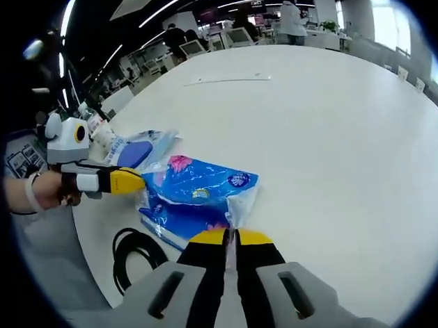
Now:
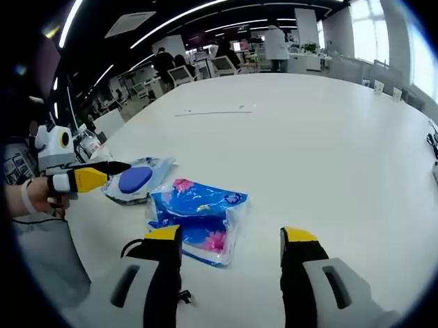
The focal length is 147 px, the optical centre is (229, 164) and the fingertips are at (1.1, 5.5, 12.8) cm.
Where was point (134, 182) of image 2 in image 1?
[132, 159]
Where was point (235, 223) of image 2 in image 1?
[240, 215]
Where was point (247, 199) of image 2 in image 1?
[257, 181]
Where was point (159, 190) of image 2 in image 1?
[151, 169]
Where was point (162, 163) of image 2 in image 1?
[163, 137]
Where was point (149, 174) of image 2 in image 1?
[148, 150]
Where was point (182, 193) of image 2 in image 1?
[178, 173]
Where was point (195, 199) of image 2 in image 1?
[193, 179]
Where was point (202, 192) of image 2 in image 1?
[202, 171]
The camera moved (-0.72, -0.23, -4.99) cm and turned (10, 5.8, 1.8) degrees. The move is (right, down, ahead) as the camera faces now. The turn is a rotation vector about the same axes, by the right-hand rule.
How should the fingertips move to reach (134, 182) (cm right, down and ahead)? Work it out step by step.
Match in image 1: (132, 159)
Lens distortion: large, but it mostly cancels out here
With the camera's turn undone = (132, 159) rotated by (-10, -5.8, -1.8) degrees = (108, 189)
Parallax in x = 108 − 134 = -26 px
Pixels from centre = 108 − 229 = -121 px
Depth = (focal length × move right − pixels from centre × move ahead) / parallax = (147 × (-0.72) − (-121) × (-4.99)) / (-26) = (-105.84 − 603.79) / (-26) = -709.63 / (-26) = 27.3 cm
Right of the camera ≈ -21.0 cm
Down from the camera ≈ 4.0 cm
Offset = (right, down, depth) − fingertips = (-21.0, 4.0, 27.3) − (1.1, 5.5, 12.8) = (-22.1, -1.5, 14.5) cm
Is that point where the fingertips would close? no
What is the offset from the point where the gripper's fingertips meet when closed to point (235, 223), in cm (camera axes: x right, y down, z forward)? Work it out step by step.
Match in image 1: (240, 215)
Lens distortion: small
With the camera's turn undone = (240, 215) rotated by (-10, -5.8, -1.8) degrees = (227, 246)
Parallax in y = 246 − 223 = 23 px
Pixels from centre = 246 − 164 = 82 px
Depth = (focal length × move down − pixels from centre × move ahead) / parallax = (147 × (-0.23) − 82 × (-4.99)) / 23 = (-33.81 − (-409.18)) / 23 = 375.37 / 23 = 16.3 cm
Right of the camera ≈ 0.7 cm
Down from the camera ≈ 7.0 cm
Offset = (right, down, depth) − fingertips = (0.7, 7.0, 16.3) − (1.1, 5.5, 12.8) = (-0.4, 1.5, 3.5) cm
Is that point where the fingertips would close? no
